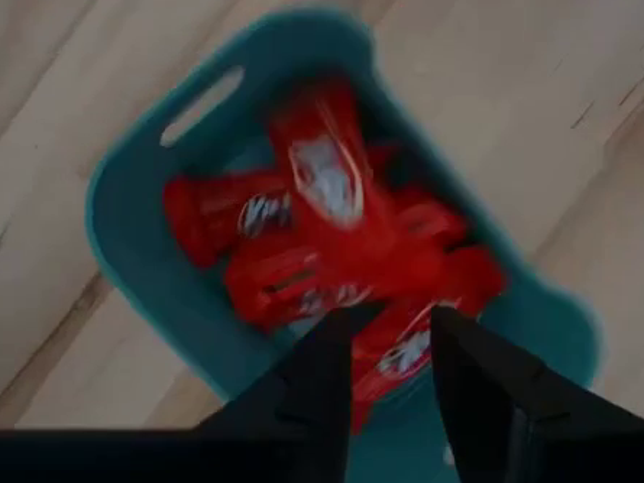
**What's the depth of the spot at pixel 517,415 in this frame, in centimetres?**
6.0 cm

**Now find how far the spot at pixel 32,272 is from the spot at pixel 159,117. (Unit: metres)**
0.104 m

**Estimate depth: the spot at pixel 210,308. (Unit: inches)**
6.5 in

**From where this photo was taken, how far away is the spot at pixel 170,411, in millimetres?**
201 mm

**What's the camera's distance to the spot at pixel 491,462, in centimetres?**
7.0 cm

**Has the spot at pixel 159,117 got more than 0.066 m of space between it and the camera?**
yes

